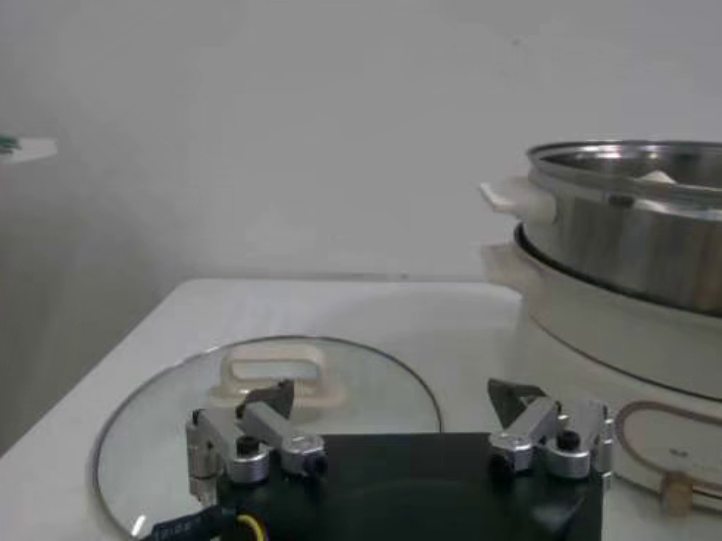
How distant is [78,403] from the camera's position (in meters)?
0.44

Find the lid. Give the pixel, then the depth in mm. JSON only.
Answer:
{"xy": [272, 355], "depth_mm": 389}

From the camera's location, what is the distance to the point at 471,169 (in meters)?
0.68

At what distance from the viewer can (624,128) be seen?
0.64m

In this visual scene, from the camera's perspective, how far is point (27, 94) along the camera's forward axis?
26.87 inches

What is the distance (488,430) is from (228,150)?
510 mm

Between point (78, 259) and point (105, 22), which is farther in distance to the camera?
point (78, 259)

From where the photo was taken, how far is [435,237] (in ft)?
2.34

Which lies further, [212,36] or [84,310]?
[84,310]

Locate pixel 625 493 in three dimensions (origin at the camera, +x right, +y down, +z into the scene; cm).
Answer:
(18.9, 15.9, 33.9)

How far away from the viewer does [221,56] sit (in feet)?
2.12

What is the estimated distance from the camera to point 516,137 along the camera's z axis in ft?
2.16

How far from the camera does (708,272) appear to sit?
0.27 meters

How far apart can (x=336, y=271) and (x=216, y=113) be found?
279 millimetres

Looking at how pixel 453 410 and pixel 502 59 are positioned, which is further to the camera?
pixel 502 59

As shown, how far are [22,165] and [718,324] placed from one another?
85.7 centimetres

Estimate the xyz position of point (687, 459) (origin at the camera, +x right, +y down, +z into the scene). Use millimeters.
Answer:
(209, 121, 305)

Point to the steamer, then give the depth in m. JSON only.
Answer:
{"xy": [687, 221], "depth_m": 0.272}

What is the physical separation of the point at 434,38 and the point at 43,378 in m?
0.85
